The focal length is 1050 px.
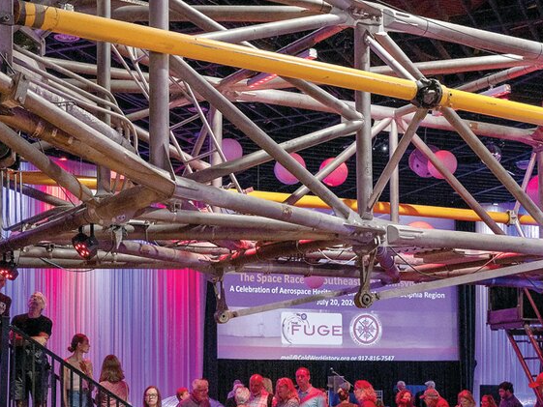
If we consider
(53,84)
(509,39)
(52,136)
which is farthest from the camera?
(509,39)

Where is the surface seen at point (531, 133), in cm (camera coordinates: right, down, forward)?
(274, -74, 1160)

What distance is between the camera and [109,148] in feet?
19.2

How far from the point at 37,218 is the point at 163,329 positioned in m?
16.2

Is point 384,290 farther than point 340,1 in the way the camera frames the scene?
Yes

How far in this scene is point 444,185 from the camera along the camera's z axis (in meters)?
27.6

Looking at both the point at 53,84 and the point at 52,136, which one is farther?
the point at 53,84

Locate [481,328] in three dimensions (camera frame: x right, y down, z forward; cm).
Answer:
(573, 345, 3005)

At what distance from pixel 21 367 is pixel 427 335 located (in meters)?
17.5

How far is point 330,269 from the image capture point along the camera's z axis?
1234 centimetres

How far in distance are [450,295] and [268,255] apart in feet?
61.7

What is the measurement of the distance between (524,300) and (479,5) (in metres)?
4.53

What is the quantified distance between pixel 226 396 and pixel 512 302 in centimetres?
1002

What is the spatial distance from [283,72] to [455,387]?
24.9 metres

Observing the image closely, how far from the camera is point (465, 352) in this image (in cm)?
2944

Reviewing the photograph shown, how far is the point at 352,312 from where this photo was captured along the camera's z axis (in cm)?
2721

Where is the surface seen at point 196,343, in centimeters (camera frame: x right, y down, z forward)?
(-187, 348, 2608)

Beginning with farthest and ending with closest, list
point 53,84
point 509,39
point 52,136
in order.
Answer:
point 509,39 → point 53,84 → point 52,136

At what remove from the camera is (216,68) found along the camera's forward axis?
60.9 feet

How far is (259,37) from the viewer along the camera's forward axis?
7.43 metres

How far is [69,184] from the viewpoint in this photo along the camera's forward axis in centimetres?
755

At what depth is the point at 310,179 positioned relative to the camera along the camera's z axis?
7.58 metres
